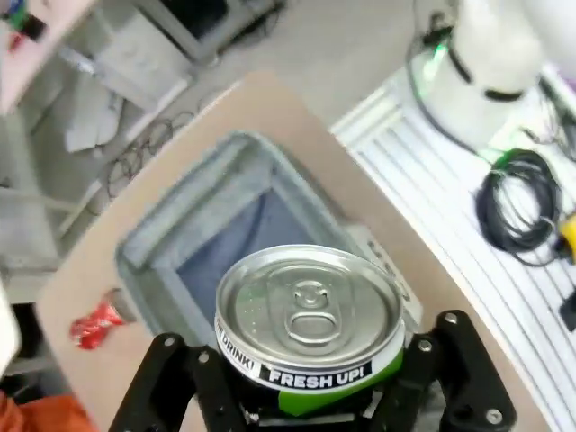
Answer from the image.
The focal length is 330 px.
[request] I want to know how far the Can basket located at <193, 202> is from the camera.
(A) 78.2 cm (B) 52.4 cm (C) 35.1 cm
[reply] C
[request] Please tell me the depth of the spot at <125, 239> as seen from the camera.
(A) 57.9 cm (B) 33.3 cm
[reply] B
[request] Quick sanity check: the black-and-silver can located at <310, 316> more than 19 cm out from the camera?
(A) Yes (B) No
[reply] B
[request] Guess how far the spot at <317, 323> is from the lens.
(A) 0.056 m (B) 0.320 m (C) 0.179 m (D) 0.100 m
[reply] D
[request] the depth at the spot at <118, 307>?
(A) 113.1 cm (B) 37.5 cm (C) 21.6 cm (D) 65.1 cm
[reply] B
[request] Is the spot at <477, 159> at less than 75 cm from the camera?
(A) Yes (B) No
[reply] A
